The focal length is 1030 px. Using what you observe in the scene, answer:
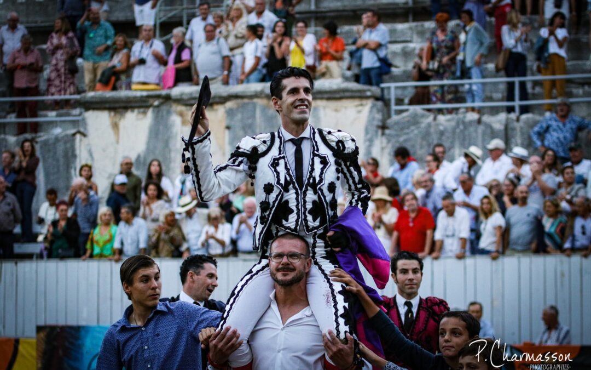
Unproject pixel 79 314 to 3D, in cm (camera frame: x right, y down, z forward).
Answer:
(-294, 176, 1398)

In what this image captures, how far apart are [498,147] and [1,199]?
713 centimetres

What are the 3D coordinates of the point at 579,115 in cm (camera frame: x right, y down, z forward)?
(427, -104, 1545)

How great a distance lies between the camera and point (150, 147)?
16.6 m

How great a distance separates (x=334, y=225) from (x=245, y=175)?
68cm

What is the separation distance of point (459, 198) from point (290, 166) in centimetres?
691

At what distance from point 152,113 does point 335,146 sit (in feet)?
34.8

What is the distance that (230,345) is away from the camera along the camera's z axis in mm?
6004

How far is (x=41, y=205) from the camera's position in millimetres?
16531

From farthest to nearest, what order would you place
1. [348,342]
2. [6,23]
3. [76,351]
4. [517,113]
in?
[6,23]
[517,113]
[76,351]
[348,342]

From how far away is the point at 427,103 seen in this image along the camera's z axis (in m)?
16.3

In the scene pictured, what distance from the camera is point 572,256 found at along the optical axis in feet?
39.7

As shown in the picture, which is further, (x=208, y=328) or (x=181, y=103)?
(x=181, y=103)

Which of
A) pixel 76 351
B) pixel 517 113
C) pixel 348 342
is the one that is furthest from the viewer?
pixel 517 113

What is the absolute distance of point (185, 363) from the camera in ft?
20.9

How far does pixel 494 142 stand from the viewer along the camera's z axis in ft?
45.4

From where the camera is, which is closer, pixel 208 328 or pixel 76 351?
pixel 208 328

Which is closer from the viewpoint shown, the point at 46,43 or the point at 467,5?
the point at 467,5

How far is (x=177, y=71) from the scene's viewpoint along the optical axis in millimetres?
16719

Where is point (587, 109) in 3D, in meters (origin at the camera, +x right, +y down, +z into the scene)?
(4.40, -1.13, 15.49)

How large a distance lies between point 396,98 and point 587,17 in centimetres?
384

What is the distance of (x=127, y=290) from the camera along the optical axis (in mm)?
6582

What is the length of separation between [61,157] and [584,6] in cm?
941
